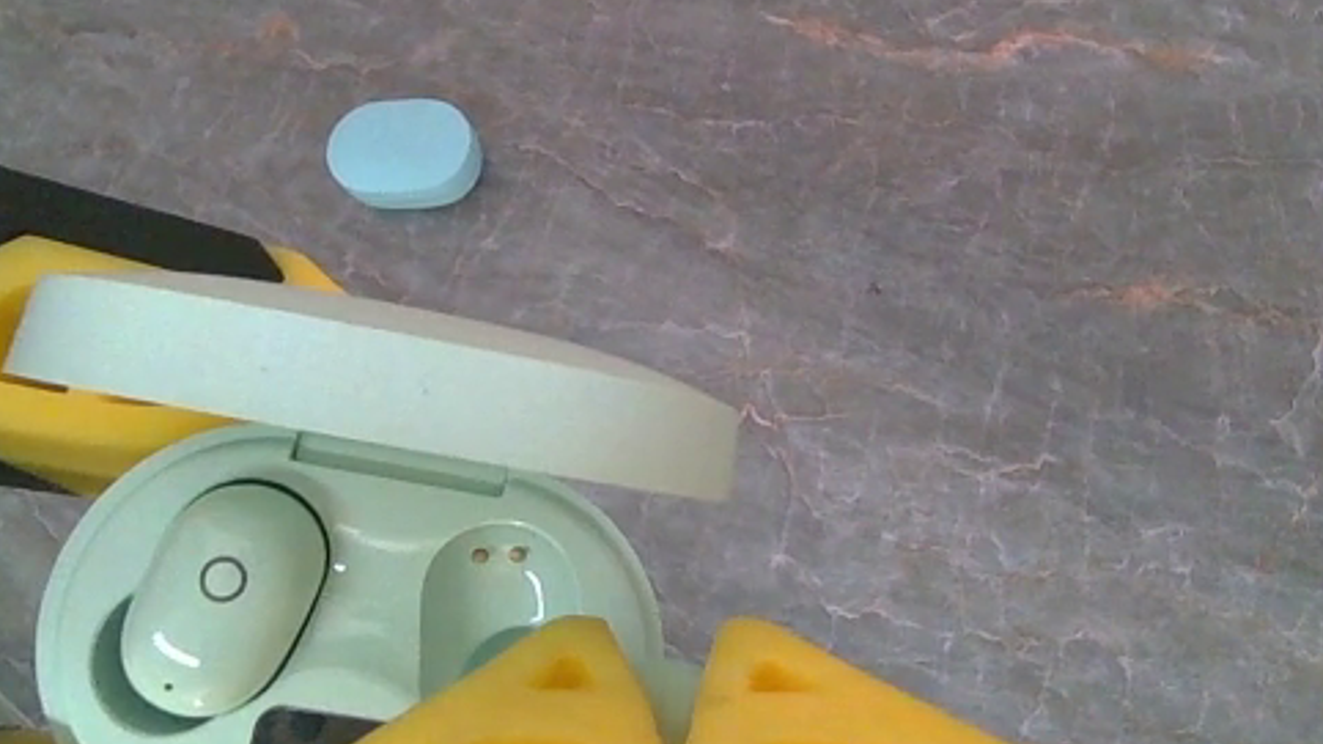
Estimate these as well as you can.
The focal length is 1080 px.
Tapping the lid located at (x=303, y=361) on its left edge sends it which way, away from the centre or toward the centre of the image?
toward the centre
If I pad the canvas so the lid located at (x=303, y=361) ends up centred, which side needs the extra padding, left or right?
left
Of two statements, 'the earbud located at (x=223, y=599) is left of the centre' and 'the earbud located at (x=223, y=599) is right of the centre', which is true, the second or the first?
the first
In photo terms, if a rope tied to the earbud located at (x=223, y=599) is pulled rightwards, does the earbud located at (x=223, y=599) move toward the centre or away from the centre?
toward the centre
